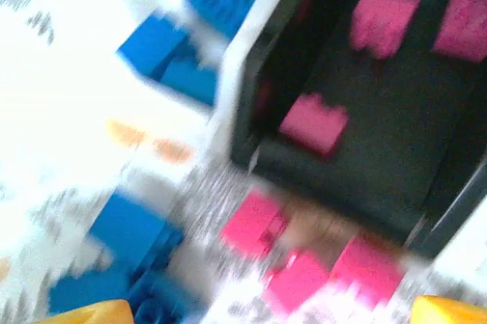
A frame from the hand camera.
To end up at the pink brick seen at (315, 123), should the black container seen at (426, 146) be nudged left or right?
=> left
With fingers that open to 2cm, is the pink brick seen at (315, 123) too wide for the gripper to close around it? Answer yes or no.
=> Yes
